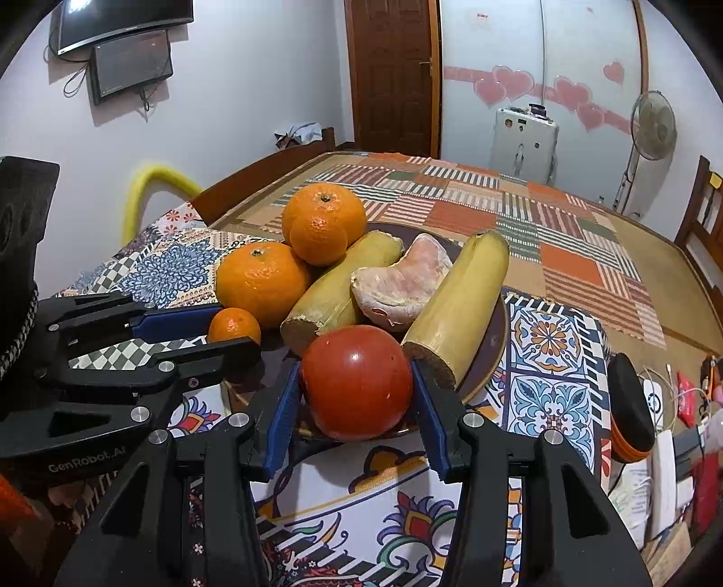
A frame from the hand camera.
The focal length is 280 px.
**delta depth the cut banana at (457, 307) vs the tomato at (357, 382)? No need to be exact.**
33 mm

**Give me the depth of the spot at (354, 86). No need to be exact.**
2096 mm

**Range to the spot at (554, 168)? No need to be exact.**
1373 mm

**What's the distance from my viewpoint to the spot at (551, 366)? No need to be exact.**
151 mm

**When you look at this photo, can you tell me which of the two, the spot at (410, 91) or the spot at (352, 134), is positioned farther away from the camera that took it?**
The spot at (352, 134)

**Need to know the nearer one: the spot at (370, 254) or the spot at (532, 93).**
The spot at (370, 254)

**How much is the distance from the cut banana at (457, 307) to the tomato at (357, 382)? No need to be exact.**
64 mm

